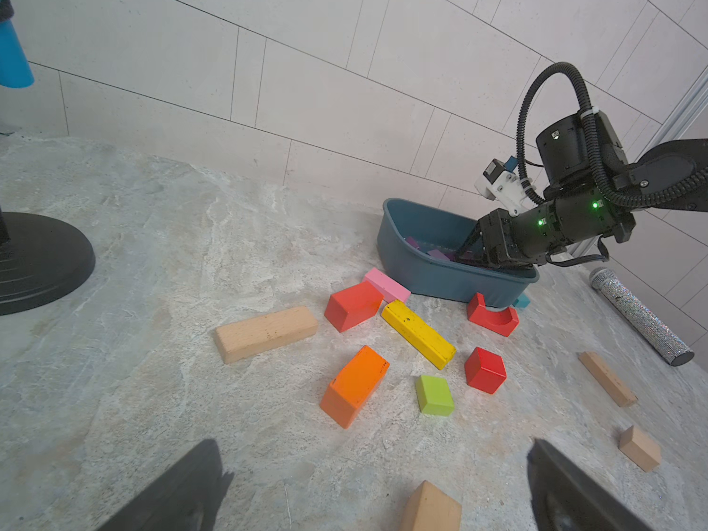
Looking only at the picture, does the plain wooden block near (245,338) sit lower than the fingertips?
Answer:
No.
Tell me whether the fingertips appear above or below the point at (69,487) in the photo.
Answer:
The fingertips appear above the point at (69,487) in the photo.
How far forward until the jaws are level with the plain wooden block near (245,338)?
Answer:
161 millimeters or so.
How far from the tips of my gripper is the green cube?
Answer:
The fingertips are 231 millimeters from the green cube.
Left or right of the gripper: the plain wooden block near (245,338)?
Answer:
From what I can see, left.
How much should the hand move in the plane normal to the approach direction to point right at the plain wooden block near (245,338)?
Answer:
It's 118 millimeters left and 93 millimeters down.
